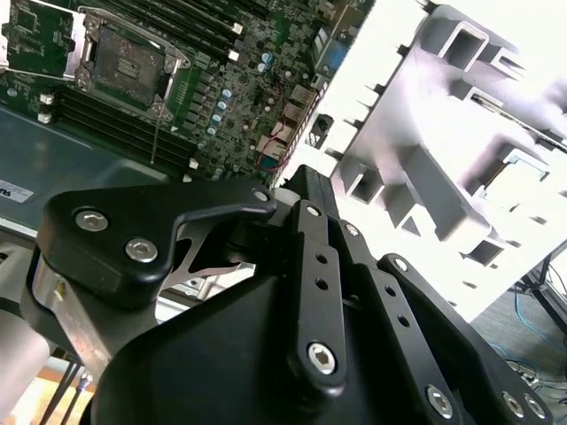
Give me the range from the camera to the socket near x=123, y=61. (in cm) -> 32 cm
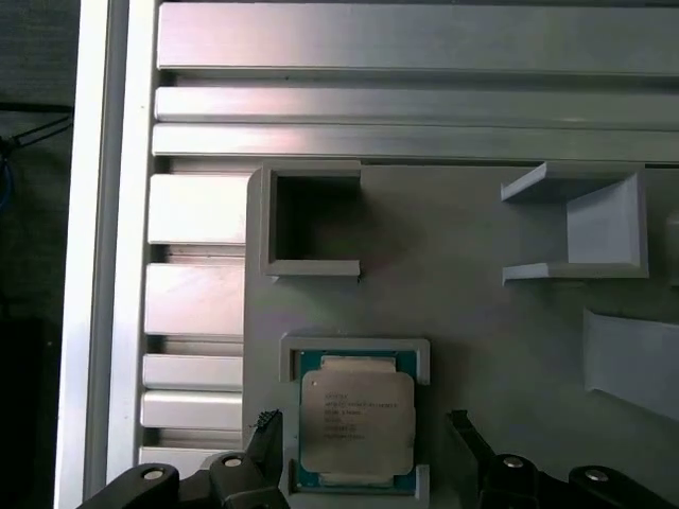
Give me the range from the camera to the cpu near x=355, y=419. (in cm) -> 16 cm
